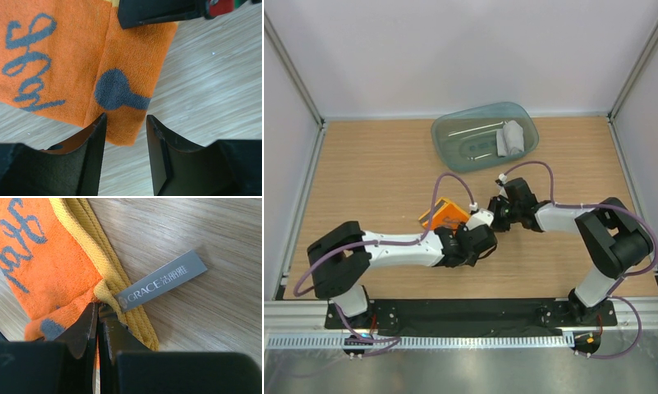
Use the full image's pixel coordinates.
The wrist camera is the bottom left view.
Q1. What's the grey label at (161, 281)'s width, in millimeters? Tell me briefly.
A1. Somewhere near 12mm.

